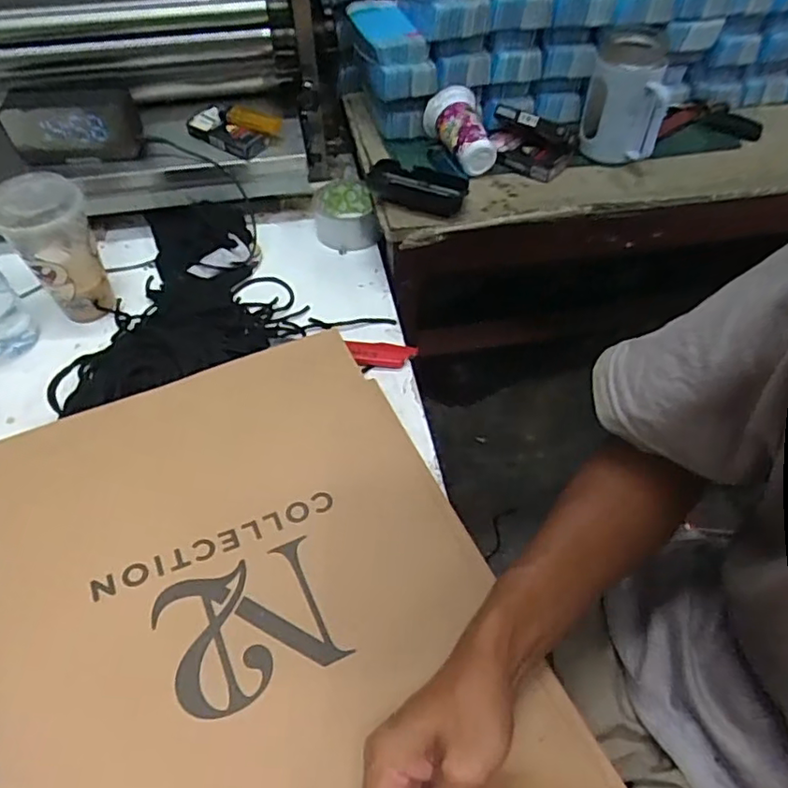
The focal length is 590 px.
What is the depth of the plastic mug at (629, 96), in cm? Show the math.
Edge pixels: (642, 29), (613, 165)
Actual size ~ 16.7 cm
Size in the image = sqrt((642 - 613)**2 + (165 - 29)**2) = 139 px
Depth = focal length * actual size / size in the image = 590 * 16.7 / 139 = 70.9 cm
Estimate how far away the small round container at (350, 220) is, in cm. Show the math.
Edge pixels: (345, 179), (345, 253)
Actual size ~ 9.7 cm
Size in the image = 253 - 179 = 74 px
Depth = focal length * actual size / size in the image = 590 * 9.7 / 74 = 77.3 cm
